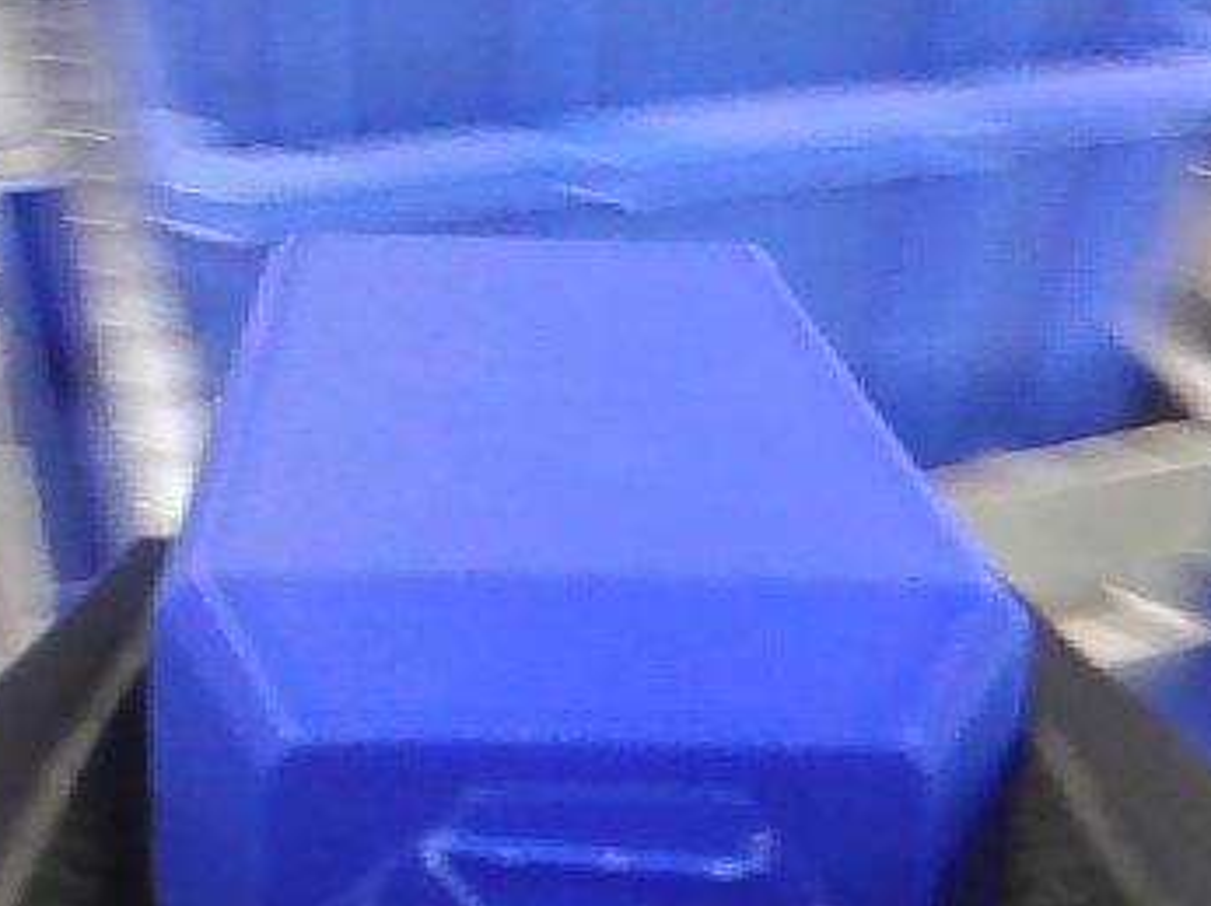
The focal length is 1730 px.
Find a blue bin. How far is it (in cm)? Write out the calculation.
Position in the image: (589, 676)
Endpoints: (152, 685), (1023, 685)
Size in pixels = 1023 - 152 = 871 px
Physical size ~ 4.5 cm
Depth = focal length * physical size / size in pixels = 1730 * 4.5 / 871 = 8.9 cm
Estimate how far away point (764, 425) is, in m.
0.108
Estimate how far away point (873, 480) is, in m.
0.102
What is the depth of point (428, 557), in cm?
9.0
